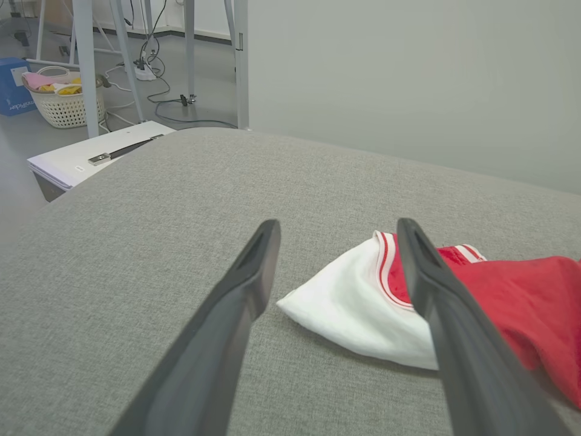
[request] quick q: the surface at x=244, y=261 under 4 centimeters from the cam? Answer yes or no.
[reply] no
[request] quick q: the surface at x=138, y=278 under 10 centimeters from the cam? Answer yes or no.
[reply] no
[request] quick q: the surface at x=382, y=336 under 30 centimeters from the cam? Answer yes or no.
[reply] yes
